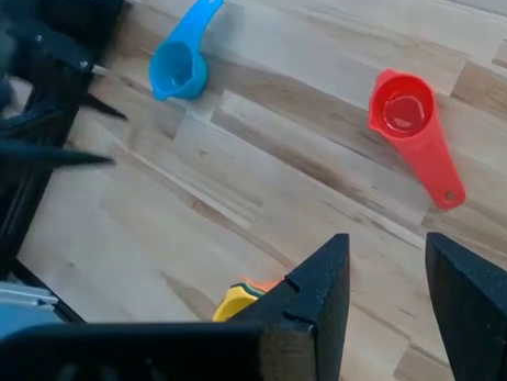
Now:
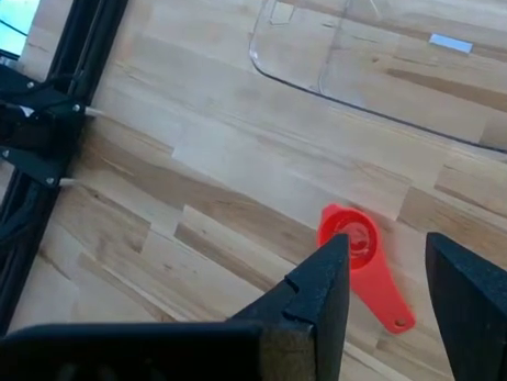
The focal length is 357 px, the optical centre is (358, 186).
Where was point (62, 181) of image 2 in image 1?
[95, 68]
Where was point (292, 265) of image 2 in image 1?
[336, 145]
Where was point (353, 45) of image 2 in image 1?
out of view
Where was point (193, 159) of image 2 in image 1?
[236, 44]
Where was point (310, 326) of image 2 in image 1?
on the gripper
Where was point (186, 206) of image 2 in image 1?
[225, 91]
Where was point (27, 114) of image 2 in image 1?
out of view
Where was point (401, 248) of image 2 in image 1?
[454, 124]
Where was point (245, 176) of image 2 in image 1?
[291, 58]
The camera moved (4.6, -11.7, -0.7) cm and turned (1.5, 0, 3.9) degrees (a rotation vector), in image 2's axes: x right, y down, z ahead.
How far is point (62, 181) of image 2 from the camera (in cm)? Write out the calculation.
Match in image 1: (95, 68)
Lens distortion: small
With the camera's turn undone = (95, 68) rotated by (-1.5, 0, -3.9) degrees = (90, 96)
Shift in y = 96 - 181 = -85 px
Pixels from centre = 96 - 186 = -90 px
Depth = (focal length * move down - pixels from centre * move ahead) / shift = (357 * (-11.7) - (-90) * (-0.7)) / (-85) = (-4176.9 - 63) / (-85) = -4239.9 / (-85) = 49.9 cm
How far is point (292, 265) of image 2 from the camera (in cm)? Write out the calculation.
Match in image 1: (336, 145)
Lens distortion: small
With the camera's turn undone = (336, 145) rotated by (-1.5, 0, -3.9) degrees = (334, 156)
Shift in y = 156 - 265 = -109 px
Pixels from centre = 156 - 186 = -30 px
Depth = (focal length * move down - pixels from centre * move ahead) / shift = (357 * (-11.7) - (-30) * (-0.7)) / (-109) = (-4176.9 - 21) / (-109) = -4197.9 / (-109) = 38.5 cm
